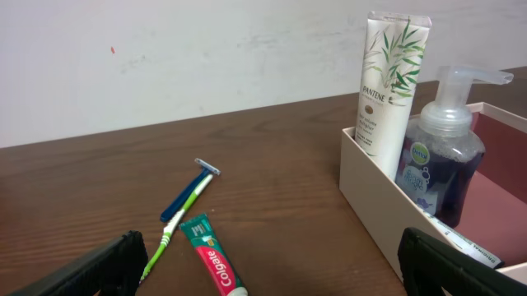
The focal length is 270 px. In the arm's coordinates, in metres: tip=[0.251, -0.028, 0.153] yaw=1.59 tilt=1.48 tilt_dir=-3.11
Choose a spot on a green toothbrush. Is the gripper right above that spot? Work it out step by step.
Green toothbrush: pixel (170, 226)
Where the gripper would land: below the image
Gap right in the image ≈ -0.128 m
Gap up in the image ≈ 0.161 m
Image right, in the arm's axes = (cos(yaw), sin(yaw)) = (cos(1.59), sin(1.59)) = (-0.019, 1.000)
Image up, in the arm's axes = (-sin(yaw), cos(yaw)) = (-1.000, -0.019)
Move = gap right · image right + gap up · image up = -0.128 · (-0.019, 1.000) + 0.161 · (-1.000, -0.019) = (-0.159, -0.131) m
Goal = tip + move = (0.251, -0.028) + (-0.159, -0.131) = (0.092, -0.159) m
Length of the move = √((-0.159)² + (-0.131)²) = 0.206 m
Lined up (within 0.02 m)? 0.206 ≥ 0.02, so no
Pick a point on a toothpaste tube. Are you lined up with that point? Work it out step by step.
Toothpaste tube: pixel (196, 228)
Where the gripper would land: below the image
Gap right in the image ≈ -0.094 m
Gap up in the image ≈ 0.154 m
Image right, in the arm's axes = (cos(yaw), sin(yaw)) = (cos(1.59), sin(1.59)) = (-0.019, 1.000)
Image up, in the arm's axes = (-sin(yaw), cos(yaw)) = (-1.000, -0.019)
Move = gap right · image right + gap up · image up = -0.094 · (-0.019, 1.000) + 0.154 · (-1.000, -0.019) = (-0.152, -0.097) m
Goal = tip + move = (0.251, -0.028) + (-0.152, -0.097) = (0.099, -0.125) m
Length of the move = √((-0.152)² + (-0.097)²) = 0.180 m
Lined up (within 0.02 m)? 0.180 ≥ 0.02, so no
